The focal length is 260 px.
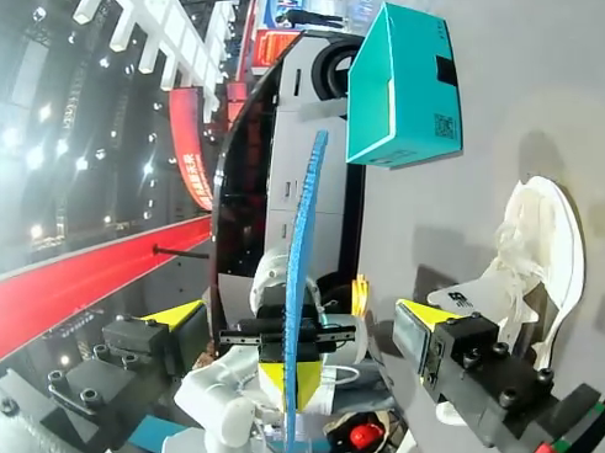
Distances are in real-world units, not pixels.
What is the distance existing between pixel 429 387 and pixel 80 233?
5.519m

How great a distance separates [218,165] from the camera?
2.651 metres

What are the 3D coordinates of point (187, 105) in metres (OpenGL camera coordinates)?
(-2.671, 2.788, -5.191)

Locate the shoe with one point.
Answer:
[541, 251]

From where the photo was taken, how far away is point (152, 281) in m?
5.503

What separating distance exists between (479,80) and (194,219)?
6.042 meters

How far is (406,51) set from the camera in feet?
1.175

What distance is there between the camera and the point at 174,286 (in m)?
5.618

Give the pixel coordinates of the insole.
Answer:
[296,283]

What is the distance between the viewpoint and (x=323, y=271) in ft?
9.046

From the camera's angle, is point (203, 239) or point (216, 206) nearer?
point (216, 206)

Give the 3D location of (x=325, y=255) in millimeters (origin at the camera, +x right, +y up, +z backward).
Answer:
(246, -306, -2751)

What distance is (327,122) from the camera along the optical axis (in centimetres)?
256.3

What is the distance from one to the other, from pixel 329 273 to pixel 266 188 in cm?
112.2

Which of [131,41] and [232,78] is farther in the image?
[232,78]

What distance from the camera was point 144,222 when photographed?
204.89 inches

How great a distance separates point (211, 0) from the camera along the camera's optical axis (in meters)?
5.091

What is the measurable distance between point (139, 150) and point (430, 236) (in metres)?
6.061

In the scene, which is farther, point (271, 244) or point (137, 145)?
point (137, 145)
